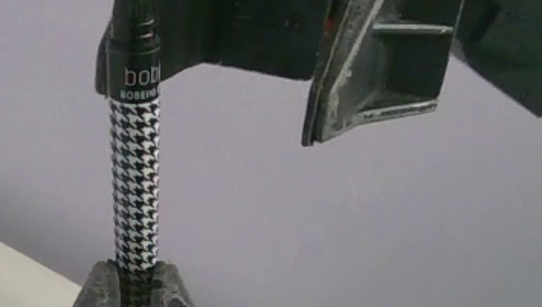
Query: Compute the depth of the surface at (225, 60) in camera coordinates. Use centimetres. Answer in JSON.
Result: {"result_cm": 23.1}
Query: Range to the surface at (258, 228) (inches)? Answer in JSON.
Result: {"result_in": 30.4}
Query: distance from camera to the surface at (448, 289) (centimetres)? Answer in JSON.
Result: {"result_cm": 77.4}
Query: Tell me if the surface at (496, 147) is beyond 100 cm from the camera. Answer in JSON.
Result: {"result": false}
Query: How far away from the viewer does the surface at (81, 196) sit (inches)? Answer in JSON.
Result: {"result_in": 30.5}
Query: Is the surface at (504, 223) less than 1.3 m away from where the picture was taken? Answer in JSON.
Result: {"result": true}
